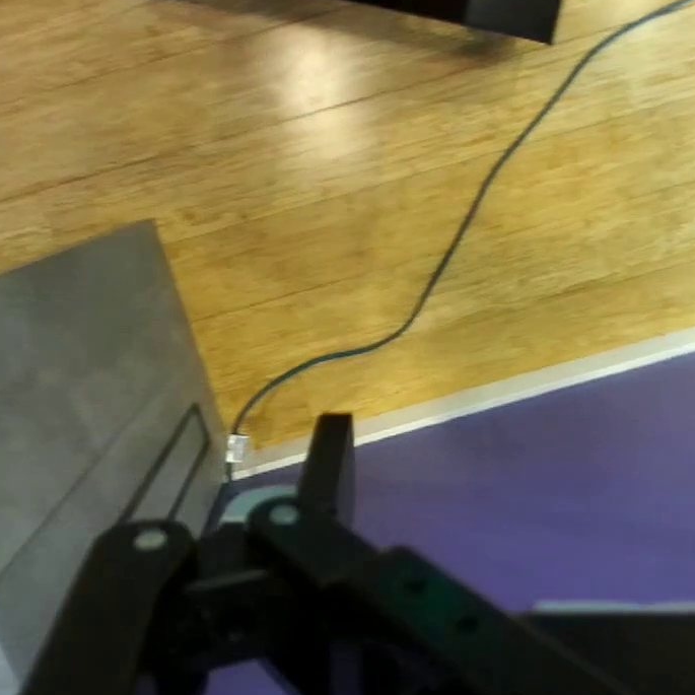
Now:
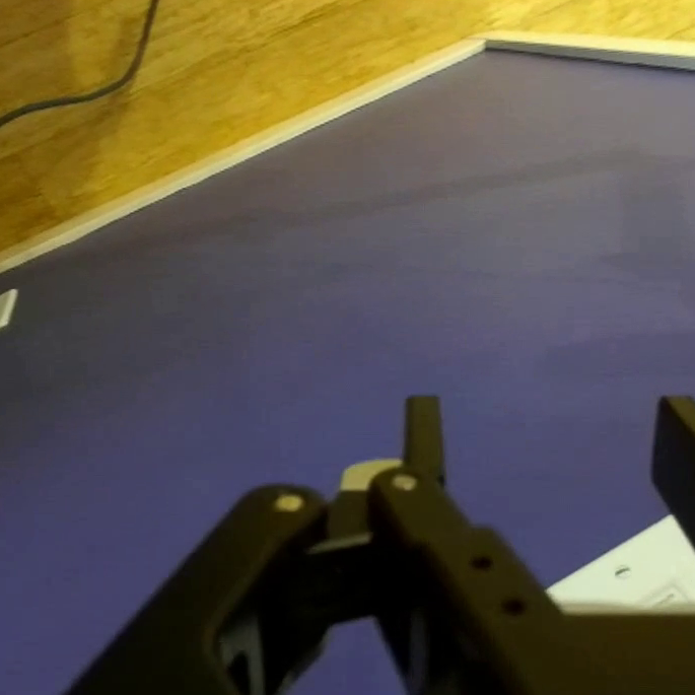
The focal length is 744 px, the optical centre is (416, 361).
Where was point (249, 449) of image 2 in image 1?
out of view
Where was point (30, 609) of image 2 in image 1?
out of view
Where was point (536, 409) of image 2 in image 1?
out of view
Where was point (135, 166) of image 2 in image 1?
[391, 395]
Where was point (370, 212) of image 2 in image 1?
[617, 539]
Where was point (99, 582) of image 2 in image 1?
out of view
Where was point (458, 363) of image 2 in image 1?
out of view
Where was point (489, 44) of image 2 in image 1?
out of view
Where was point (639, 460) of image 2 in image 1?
out of view
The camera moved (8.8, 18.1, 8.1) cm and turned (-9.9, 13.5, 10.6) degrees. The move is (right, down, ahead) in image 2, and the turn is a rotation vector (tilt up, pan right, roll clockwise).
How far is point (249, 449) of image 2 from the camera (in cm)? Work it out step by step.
Match in image 1: out of view, so can't triangulate
Depth: about 48.7 cm
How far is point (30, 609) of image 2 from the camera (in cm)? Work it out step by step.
Match in image 1: out of view, so can't triangulate
Depth: about 43.4 cm
